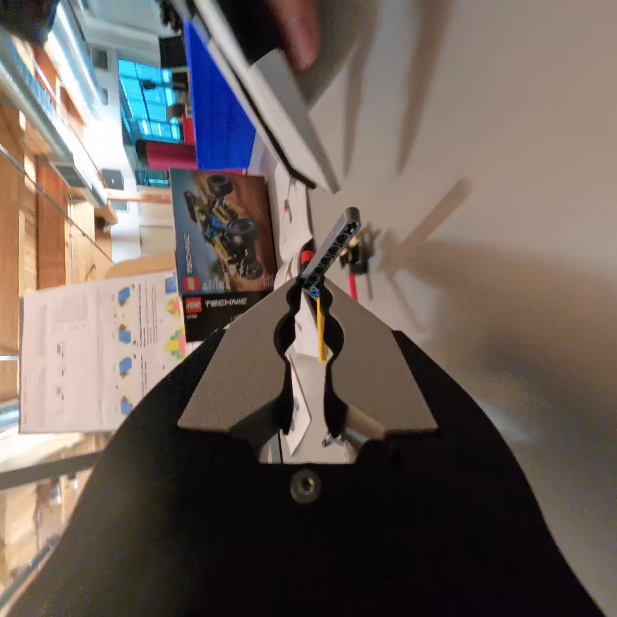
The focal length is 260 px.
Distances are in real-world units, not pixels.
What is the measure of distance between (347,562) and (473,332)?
10.7cm

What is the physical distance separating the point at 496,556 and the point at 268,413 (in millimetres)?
50

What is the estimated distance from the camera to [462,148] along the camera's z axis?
4.51 inches

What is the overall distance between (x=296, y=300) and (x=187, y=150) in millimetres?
636

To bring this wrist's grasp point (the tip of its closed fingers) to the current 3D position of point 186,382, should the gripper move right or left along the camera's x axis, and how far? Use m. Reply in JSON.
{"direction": "left", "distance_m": 0.036}

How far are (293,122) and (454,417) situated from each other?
0.439 feet

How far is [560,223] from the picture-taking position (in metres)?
0.086

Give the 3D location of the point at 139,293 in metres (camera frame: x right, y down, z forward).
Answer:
(-0.319, -0.029, 0.487)

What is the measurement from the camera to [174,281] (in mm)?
482

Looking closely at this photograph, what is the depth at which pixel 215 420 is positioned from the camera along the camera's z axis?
0.066 meters

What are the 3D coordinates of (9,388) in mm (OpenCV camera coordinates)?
(-3790, 1013, 3285)

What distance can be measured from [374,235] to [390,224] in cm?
1.7

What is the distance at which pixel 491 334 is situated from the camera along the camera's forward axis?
0.110m

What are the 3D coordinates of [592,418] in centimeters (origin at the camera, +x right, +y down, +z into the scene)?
(9.1, 3.5, 8.3)

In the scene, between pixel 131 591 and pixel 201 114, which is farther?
pixel 201 114

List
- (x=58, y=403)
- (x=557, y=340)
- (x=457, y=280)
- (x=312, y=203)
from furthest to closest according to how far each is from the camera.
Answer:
(x=58, y=403)
(x=312, y=203)
(x=457, y=280)
(x=557, y=340)

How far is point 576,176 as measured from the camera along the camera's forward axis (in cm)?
8.1

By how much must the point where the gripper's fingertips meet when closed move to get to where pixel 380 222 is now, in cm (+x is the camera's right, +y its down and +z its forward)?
(4.7, -4.2, 1.8)

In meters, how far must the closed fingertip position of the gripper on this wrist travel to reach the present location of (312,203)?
0.148

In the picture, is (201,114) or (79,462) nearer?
(201,114)

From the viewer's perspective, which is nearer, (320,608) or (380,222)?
(320,608)

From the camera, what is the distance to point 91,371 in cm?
48.7

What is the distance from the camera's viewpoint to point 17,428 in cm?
288.9

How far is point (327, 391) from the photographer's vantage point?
0.075m

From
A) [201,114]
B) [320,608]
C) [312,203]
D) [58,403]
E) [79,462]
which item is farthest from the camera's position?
[79,462]

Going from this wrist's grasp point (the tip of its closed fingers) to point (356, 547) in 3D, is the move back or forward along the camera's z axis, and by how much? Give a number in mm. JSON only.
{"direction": "back", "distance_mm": 110}

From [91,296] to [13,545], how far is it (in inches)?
210.49
